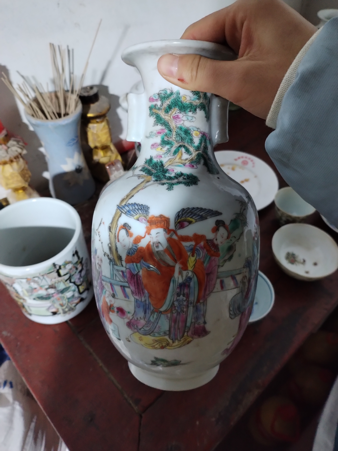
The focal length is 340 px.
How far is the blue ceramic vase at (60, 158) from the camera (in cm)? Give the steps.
Edges: (55, 119), (73, 204)
Real size ≈ 16.8 cm
Size in pixels = √((73 − 55)² + (204 − 119)²) = 87 px
Depth = focal length × real size / size in pixels = 340 × 16.8 / 87 = 65.7 cm
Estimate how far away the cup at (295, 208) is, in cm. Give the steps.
Edges: (275, 208), (315, 208)
Real size ≈ 7.8 cm
Size in pixels = 315 − 275 = 40 px
Depth = focal length × real size / size in pixels = 340 × 7.8 / 40 = 66.3 cm
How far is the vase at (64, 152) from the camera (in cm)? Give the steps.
Edges: (56, 119), (75, 204)
Real size ≈ 16.9 cm
Size in pixels = √((75 − 56)² + (204 − 119)²) = 87 px
Depth = focal length × real size / size in pixels = 340 × 16.9 / 87 = 66.0 cm
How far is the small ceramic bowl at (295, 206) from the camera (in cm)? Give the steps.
Edges: (275, 209), (315, 209)
Real size ≈ 7.9 cm
Size in pixels = 315 − 275 = 40 px
Depth = focal length × real size / size in pixels = 340 × 7.9 / 40 = 67.2 cm
